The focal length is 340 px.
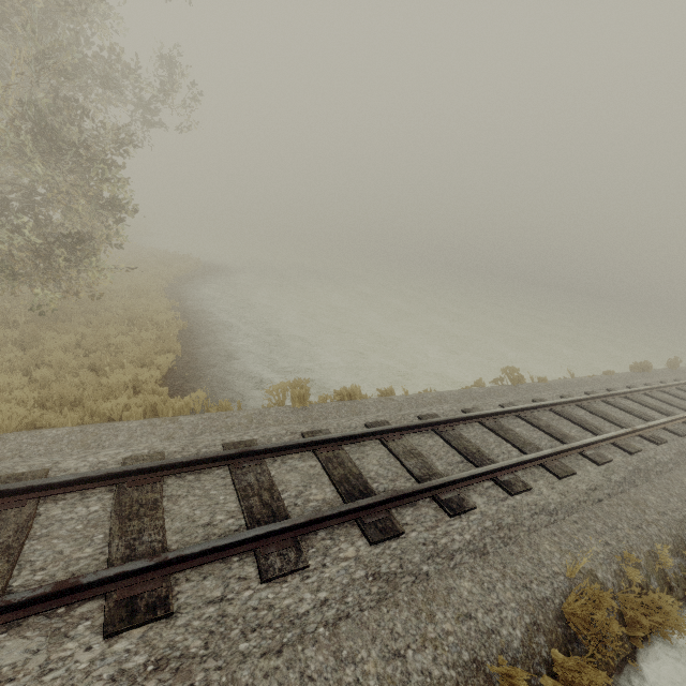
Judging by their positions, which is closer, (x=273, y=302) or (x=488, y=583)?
(x=488, y=583)

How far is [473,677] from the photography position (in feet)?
11.2

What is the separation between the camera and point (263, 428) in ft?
21.8

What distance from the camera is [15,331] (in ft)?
28.6

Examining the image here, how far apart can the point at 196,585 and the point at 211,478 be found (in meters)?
1.59

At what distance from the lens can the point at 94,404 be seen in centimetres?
672

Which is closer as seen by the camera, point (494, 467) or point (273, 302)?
point (494, 467)

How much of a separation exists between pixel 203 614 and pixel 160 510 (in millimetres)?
1435

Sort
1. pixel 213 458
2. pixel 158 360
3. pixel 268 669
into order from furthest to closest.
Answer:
pixel 158 360, pixel 213 458, pixel 268 669

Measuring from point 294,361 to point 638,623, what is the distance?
32.0ft

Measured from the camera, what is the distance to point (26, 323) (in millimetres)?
9742

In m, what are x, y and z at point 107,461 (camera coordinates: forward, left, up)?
(4.98, 3.42, -1.72)

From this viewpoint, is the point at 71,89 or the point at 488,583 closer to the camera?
the point at 488,583

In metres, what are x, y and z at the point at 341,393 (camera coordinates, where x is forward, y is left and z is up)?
(8.88, 0.04, -1.32)

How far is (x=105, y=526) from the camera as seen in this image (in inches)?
158

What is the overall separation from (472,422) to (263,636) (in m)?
5.95

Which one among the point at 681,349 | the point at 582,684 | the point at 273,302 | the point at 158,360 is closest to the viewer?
the point at 582,684

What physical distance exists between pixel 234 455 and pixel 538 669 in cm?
447

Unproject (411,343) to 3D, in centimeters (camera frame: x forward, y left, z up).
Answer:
(1725, -342, -3)

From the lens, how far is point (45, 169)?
8.83 meters

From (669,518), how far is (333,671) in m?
6.61
